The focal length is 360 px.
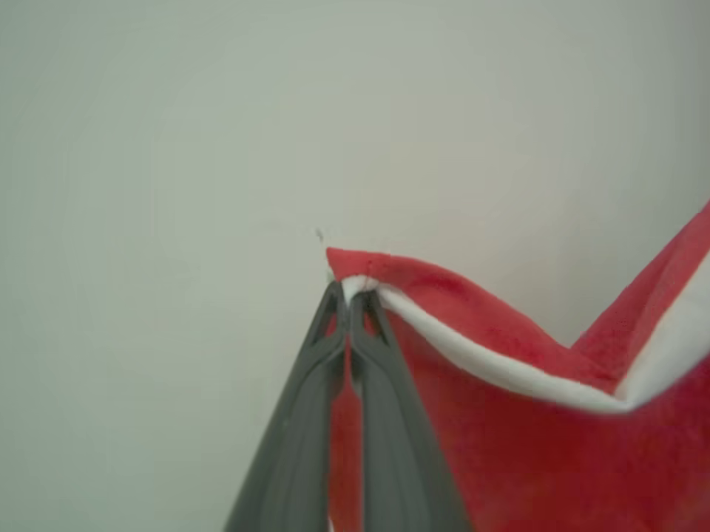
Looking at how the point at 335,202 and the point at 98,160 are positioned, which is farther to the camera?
the point at 335,202

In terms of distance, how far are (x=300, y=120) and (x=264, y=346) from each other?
0.152 m

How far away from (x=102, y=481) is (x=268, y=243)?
18.7 centimetres

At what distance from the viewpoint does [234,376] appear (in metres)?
0.239

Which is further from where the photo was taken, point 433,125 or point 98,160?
point 433,125

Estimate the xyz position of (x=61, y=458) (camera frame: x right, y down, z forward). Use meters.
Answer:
(-0.182, 0.120, 0.210)

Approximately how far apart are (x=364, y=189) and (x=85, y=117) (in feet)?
0.557

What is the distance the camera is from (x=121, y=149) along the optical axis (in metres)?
0.195

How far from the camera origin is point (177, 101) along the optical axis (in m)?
0.201

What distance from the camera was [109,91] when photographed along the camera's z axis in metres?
0.189

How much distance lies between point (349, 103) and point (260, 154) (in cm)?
6.9

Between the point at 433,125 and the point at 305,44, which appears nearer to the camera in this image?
the point at 305,44

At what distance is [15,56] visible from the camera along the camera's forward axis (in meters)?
0.176

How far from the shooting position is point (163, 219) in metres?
0.209

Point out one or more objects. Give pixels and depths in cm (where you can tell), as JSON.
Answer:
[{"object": "pale wall", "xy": [92, 185], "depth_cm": 19.3}, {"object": "red garment", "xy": [609, 458]}]

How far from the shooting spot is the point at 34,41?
0.177 meters

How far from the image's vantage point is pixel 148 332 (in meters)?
0.216

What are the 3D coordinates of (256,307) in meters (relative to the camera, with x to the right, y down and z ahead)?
(-0.066, 0.027, 0.236)
